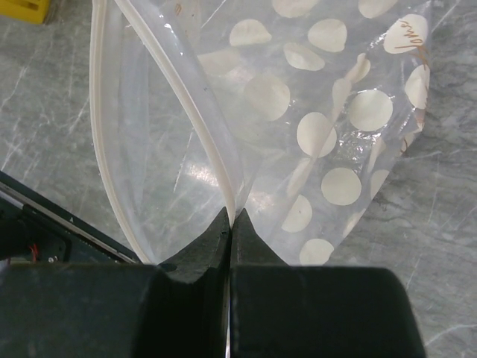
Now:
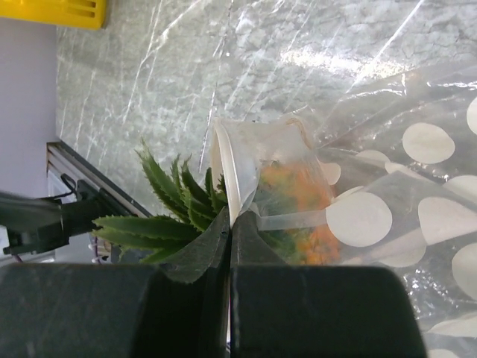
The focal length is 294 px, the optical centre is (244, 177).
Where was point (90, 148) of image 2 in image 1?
[10, 157]
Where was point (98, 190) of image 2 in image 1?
[21, 207]
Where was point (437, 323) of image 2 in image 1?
hidden
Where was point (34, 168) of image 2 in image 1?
out of view
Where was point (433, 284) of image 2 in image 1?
hidden
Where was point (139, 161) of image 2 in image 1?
[91, 176]
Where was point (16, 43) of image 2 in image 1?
out of view
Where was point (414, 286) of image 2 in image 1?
hidden
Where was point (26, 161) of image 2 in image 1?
out of view
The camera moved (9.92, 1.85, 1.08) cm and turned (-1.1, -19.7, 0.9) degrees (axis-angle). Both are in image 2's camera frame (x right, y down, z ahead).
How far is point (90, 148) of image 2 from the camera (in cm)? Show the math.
Same point in image 1: (10, 157)
Lens distortion: small
With the camera's turn undone = (10, 157) rotated by (1.1, 19.7, -0.9) degrees = (143, 158)
Shift in x = 143 - 90 = 53 px
Pixels from centre = 143 - 244 = -101 px
Depth = (focal length · move right - pixels from centre · move ahead) / shift = (294 · 9.92 - (-101) · 1.08) / 53 = (2916.48 - (-109.08)) / 53 = 3025.56 / 53 = 57.1 cm
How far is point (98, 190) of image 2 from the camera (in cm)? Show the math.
Same point in image 1: (21, 207)
Lens distortion: small
With the camera's turn undone = (21, 207) rotated by (1.1, 19.7, -0.9) degrees = (152, 199)
Shift in x = 152 - 98 = 54 px
Pixels from centre = 152 - 244 = -92 px
Depth = (focal length · move right - pixels from centre · move ahead) / shift = (294 · 9.92 - (-92) · 1.08) / 54 = (2916.48 - (-99.36)) / 54 = 3015.84 / 54 = 55.8 cm
